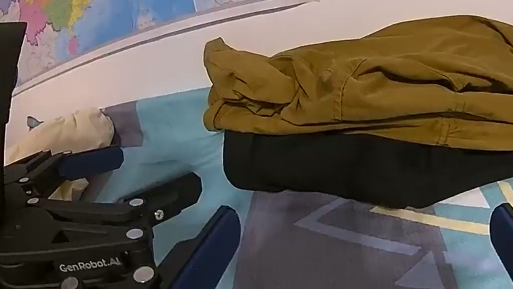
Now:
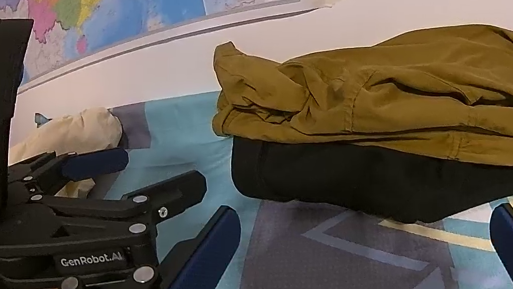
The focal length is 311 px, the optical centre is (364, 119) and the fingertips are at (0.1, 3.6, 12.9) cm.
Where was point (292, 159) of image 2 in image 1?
[284, 150]
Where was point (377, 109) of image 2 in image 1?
[365, 97]
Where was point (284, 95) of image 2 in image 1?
[274, 87]
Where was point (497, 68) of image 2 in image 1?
[484, 57]
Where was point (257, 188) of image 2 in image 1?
[250, 179]
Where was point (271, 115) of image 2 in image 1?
[262, 108]
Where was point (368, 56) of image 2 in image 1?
[356, 47]
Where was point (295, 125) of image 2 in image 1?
[286, 116]
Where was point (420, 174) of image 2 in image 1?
[411, 161]
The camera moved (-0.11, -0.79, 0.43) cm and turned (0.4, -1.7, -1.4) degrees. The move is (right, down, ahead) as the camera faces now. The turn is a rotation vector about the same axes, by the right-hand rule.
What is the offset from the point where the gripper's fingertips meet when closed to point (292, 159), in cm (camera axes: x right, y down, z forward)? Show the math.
Same point in image 1: (284, 150)
Lens distortion: small
Without the rotation = (284, 150) rotated by (-0.4, 1.7, 1.4) degrees = (293, 150)
Shift in y = 150 − 159 = -9 px, too small to triangulate
Depth by eye ≈ 26.9 cm
Right of the camera ≈ -6.4 cm
Down from the camera ≈ 3.6 cm
Offset = (right, down, depth) − fingertips = (-6.4, 3.6, 26.9) − (0.1, 3.6, 12.9) = (-6.5, 0.0, 14.0) cm
Between the fingers? no
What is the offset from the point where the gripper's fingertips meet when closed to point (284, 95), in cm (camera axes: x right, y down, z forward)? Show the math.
Same point in image 1: (274, 87)
Lens distortion: small
Without the rotation = (274, 87) rotated by (-0.4, 1.7, 1.4) degrees = (285, 87)
Shift in y = 87 − 95 = -8 px, too small to triangulate
Depth by eye ≈ 29.9 cm
Right of the camera ≈ -7.9 cm
Down from the camera ≈ -2.4 cm
Offset = (right, down, depth) − fingertips = (-7.9, -2.4, 29.9) − (0.1, 3.6, 12.9) = (-8.0, -6.0, 17.0) cm
Between the fingers? no
